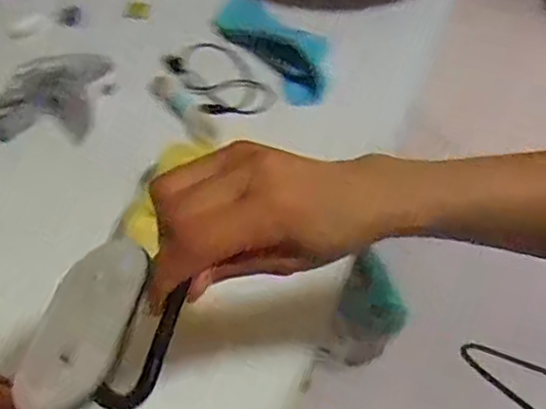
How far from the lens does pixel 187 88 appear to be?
0.617 m

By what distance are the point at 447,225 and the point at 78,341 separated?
21.3cm

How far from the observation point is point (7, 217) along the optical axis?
556mm

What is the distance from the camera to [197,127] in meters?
0.592

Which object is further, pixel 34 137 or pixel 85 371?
pixel 34 137

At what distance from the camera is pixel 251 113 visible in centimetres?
61.2

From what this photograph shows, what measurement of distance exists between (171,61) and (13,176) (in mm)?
206

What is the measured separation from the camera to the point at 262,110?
61.8 centimetres

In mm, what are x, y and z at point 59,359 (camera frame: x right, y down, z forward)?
(-66, 48, 183)

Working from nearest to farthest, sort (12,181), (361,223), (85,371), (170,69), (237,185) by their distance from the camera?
(85,371), (237,185), (361,223), (12,181), (170,69)

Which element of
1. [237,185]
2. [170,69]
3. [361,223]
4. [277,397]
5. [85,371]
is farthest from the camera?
[170,69]

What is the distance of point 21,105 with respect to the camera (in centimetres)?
56.6

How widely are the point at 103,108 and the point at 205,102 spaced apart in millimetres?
101

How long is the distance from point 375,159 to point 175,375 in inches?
8.80

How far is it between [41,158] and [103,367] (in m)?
0.437

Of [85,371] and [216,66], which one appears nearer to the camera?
[85,371]

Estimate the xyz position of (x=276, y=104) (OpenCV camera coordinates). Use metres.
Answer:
(0.003, -0.101, 0.623)

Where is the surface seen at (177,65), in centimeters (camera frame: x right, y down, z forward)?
(-10.3, -14.9, 64.8)

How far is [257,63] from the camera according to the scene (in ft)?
2.146

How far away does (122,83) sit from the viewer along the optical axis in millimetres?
604

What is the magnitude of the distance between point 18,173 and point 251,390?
1.008 feet

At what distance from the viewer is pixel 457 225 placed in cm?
33.3

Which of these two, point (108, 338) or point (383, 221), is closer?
point (108, 338)
